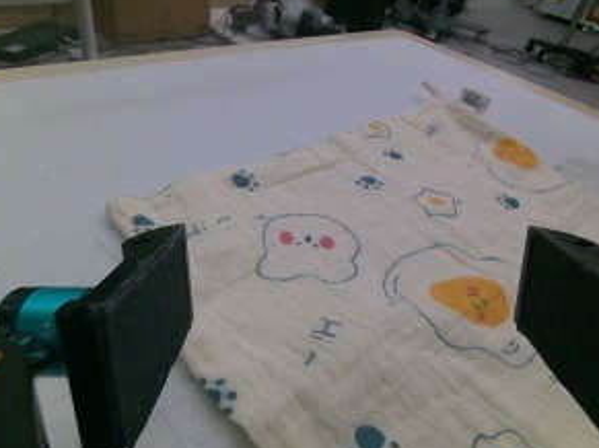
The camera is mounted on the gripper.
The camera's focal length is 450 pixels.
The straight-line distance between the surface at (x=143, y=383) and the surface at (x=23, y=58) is 87in.
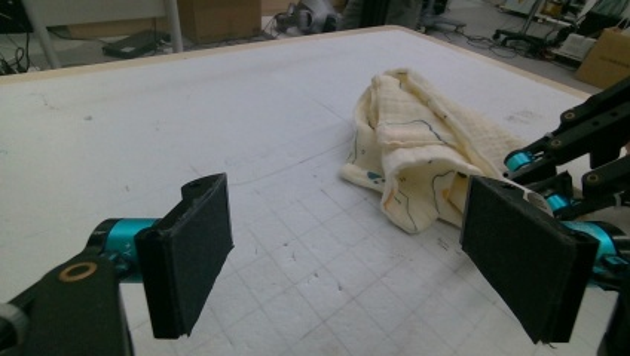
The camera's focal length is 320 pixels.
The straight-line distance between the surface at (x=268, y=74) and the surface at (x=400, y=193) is 9in.
